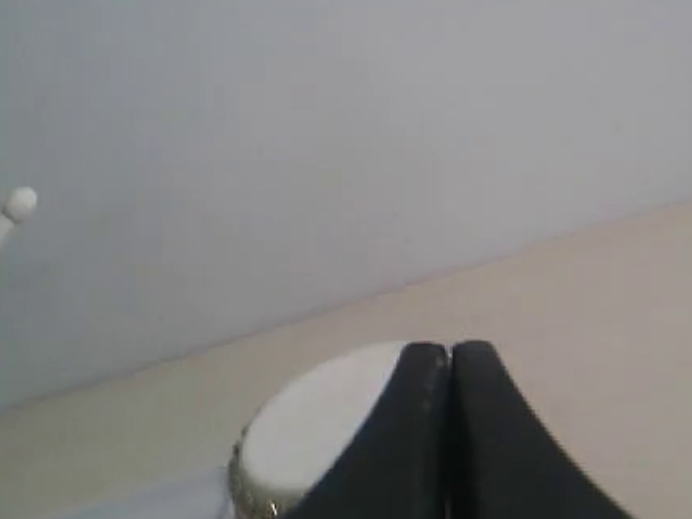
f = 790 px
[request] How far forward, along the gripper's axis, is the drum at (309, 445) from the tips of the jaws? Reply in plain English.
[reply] Ignoring sideways offset, the drum at (309, 445) is ahead of the fingertips along the tool axis by 185 mm.
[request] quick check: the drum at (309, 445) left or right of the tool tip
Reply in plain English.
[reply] Compared with the jaws, the drum at (309, 445) is off to the left.
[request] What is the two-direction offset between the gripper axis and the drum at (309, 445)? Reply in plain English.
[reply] Aligning the claw with the drum at (309, 445) in the tool frame takes 58 mm left and 157 mm down.
